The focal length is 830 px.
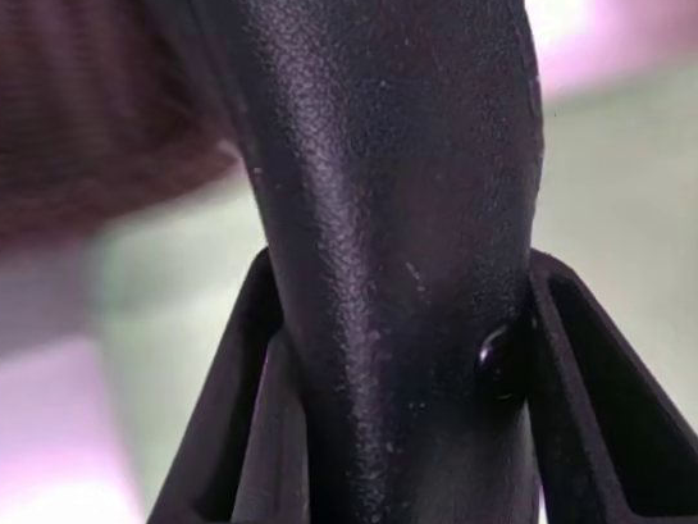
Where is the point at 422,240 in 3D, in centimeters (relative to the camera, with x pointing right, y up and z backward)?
(0.9, 0.3, -10.1)

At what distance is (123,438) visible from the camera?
34.9 cm

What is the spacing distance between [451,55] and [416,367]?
38 mm

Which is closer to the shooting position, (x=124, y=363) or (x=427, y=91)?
(x=427, y=91)

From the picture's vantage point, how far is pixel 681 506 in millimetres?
91

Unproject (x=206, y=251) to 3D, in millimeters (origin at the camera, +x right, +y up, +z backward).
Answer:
(-63, 4, -369)

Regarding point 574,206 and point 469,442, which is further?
point 574,206

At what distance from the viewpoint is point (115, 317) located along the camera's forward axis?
36.2 centimetres

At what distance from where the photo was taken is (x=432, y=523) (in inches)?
4.32

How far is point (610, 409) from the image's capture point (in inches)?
4.13

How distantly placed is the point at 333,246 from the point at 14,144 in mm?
316

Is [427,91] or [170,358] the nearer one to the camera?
[427,91]

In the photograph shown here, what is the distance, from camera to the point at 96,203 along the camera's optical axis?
0.893ft

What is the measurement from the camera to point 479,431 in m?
0.11

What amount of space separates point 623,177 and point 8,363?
0.944 feet

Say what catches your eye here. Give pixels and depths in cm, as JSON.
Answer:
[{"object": "long black pouch", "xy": [374, 59], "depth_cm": 9.3}]

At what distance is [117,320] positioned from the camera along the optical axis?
1.187 feet

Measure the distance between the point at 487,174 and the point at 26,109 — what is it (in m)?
0.32
